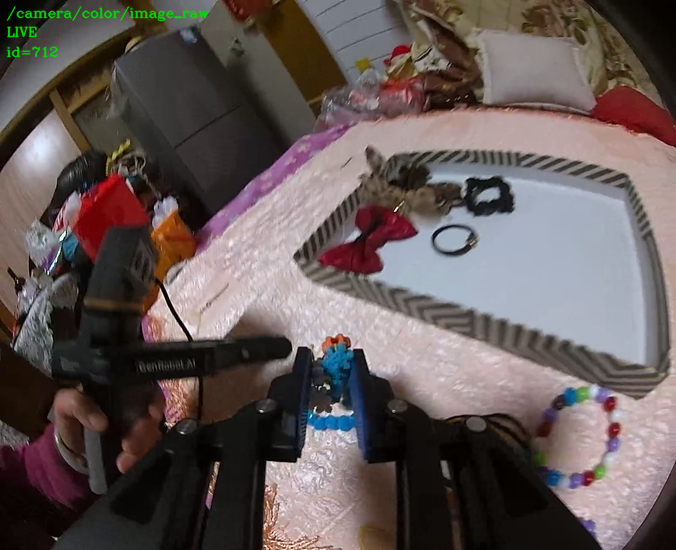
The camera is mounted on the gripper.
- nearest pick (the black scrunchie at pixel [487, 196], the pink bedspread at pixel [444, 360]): the pink bedspread
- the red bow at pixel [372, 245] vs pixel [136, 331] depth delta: 10.4cm
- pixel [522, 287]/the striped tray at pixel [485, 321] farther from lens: pixel [522, 287]
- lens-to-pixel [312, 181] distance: 50.8cm
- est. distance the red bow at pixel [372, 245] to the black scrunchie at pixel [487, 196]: 14.5cm
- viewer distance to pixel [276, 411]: 7.7cm
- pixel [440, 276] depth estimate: 20.2cm
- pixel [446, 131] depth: 40.9cm
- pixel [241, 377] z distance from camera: 23.1cm
